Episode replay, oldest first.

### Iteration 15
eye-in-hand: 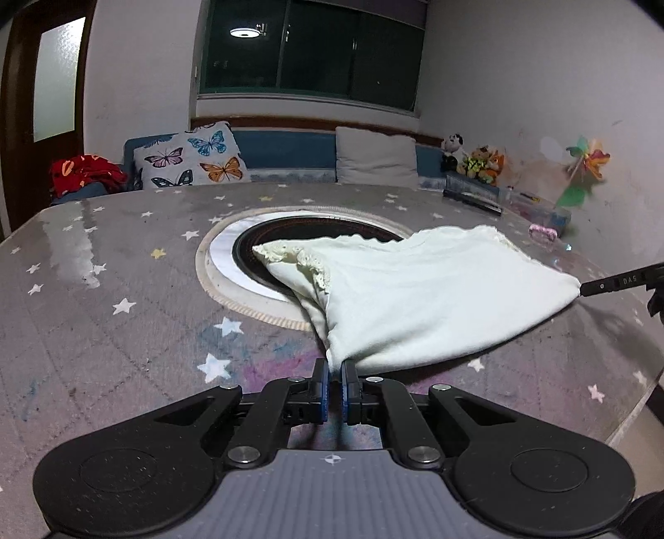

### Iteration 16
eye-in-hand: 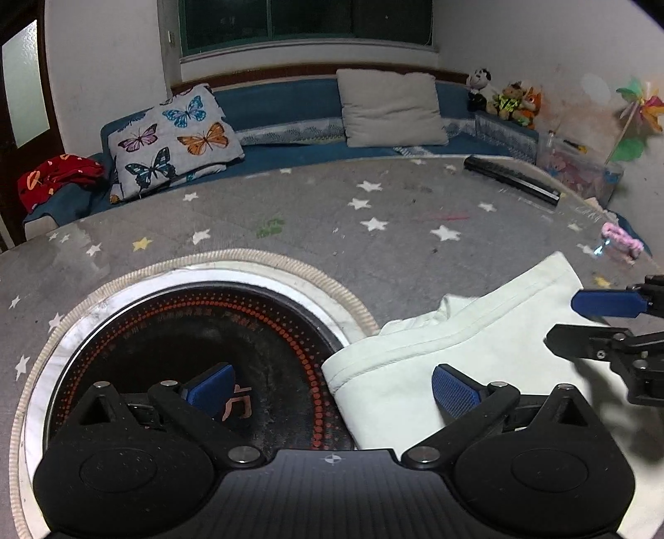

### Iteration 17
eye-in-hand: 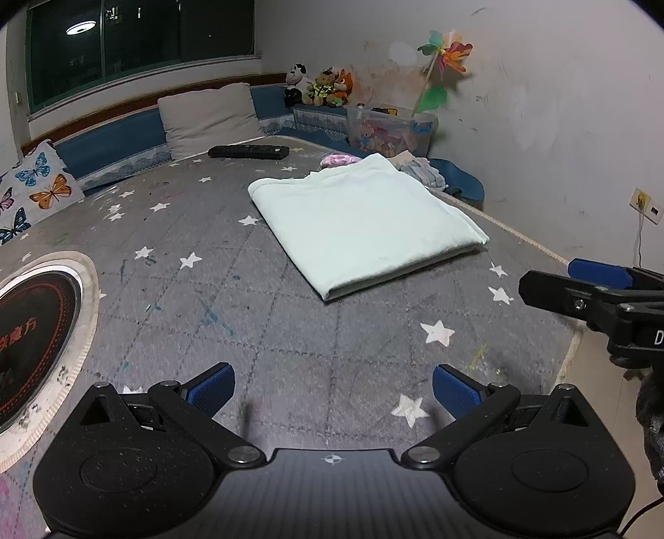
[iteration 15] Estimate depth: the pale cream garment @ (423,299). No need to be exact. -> About 271mm
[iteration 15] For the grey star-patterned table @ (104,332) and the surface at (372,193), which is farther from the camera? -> The surface at (372,193)
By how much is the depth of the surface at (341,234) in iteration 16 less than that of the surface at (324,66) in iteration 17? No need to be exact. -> 1444mm
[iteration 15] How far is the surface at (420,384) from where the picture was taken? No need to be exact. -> About 201mm
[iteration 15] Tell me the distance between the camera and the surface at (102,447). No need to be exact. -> About 50mm
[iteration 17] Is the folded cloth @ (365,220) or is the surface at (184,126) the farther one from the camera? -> The surface at (184,126)
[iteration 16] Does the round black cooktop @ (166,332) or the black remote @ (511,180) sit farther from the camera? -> The black remote
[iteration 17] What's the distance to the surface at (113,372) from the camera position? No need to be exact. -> About 182mm
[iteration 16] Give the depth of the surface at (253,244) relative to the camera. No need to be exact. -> About 284mm
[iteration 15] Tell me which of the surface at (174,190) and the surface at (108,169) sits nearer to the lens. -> The surface at (174,190)
